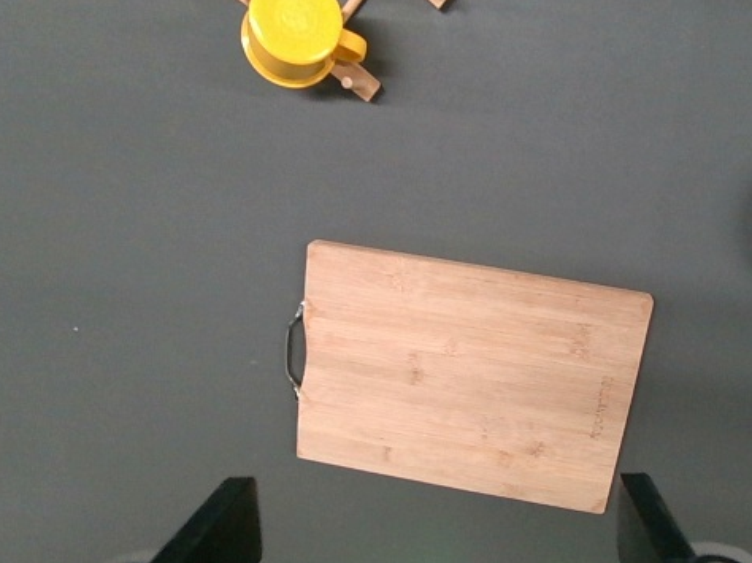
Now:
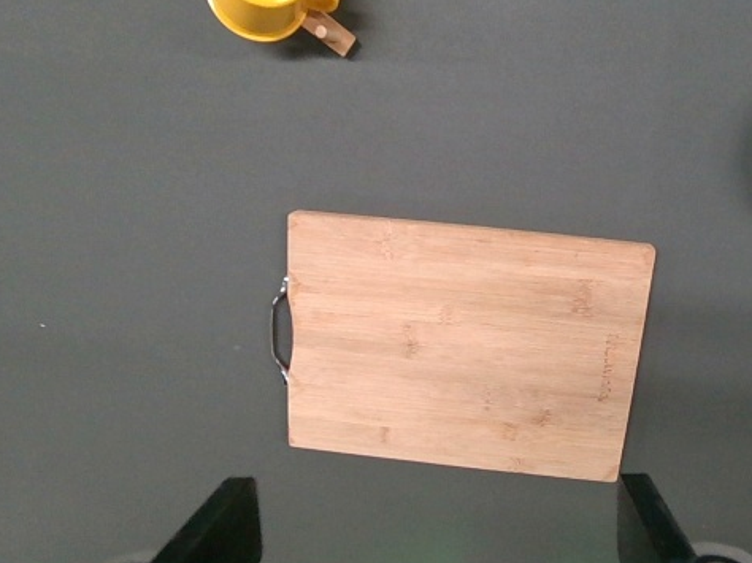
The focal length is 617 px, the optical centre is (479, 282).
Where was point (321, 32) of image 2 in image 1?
[347, 83]
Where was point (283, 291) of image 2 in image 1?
[299, 314]
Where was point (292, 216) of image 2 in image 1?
[311, 246]
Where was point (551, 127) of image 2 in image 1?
[560, 178]
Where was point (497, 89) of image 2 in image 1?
[511, 140]
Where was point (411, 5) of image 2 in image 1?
[434, 56]
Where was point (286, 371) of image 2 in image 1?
[298, 388]
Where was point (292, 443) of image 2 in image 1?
[300, 455]
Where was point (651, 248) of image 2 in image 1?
[649, 298]
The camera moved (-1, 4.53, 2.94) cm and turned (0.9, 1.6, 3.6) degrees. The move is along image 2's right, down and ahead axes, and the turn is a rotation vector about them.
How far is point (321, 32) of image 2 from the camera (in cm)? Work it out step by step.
In image 1: (347, 83)
Lens distortion: small
Corrected for the turn = (347, 83) rotated by (-0.9, -1.6, -3.6) degrees = (318, 102)
Disparity in y = 102 - 32 = 70 px
Pixels from centre = 102 - 282 = -180 px
Depth = (focal length * move down - pixels from centre * move ahead) / disparity = (617 * 4.53 - (-180) * 2.94) / 70 = (2795.01 - (-529.2)) / 70 = 3324.21 / 70 = 47.5 cm
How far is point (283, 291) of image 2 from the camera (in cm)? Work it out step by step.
In image 1: (299, 314)
Lens distortion: small
Corrected for the turn = (299, 314) rotated by (-0.9, -1.6, -3.6) degrees = (283, 336)
Disparity in y = 336 - 291 = 45 px
Pixels from centre = 336 - 282 = 54 px
Depth = (focal length * move down - pixels from centre * move ahead) / disparity = (617 * 4.53 - 54 * 2.94) / 45 = (2795.01 - 158.76) / 45 = 2636.25 / 45 = 58.6 cm
